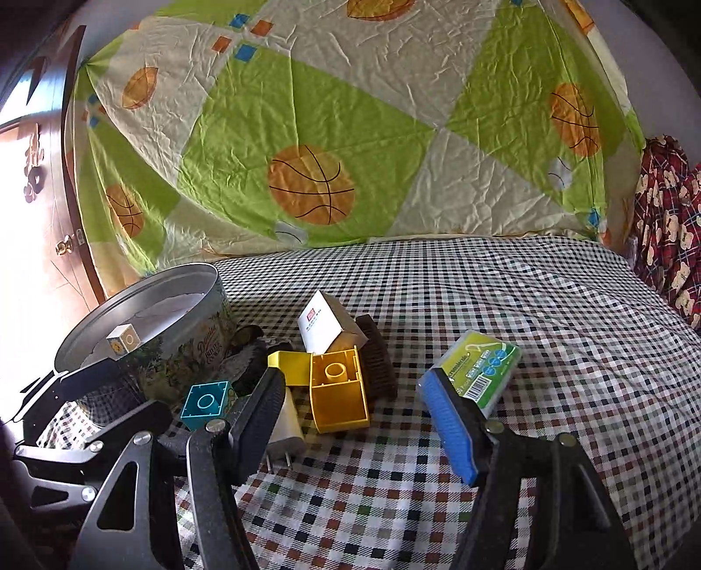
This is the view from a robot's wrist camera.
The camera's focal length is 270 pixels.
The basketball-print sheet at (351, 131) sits 0.387 meters from the camera.
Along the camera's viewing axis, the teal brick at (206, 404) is 0.149 meters out.
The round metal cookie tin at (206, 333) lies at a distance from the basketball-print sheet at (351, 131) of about 0.380 meters.
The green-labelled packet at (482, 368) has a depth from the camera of 0.162 meters.
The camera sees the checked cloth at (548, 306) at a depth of 0.249 meters.
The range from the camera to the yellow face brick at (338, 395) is 0.149 meters.
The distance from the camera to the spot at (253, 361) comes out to 0.199 meters.
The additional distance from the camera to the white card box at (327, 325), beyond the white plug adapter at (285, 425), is 0.066 meters.
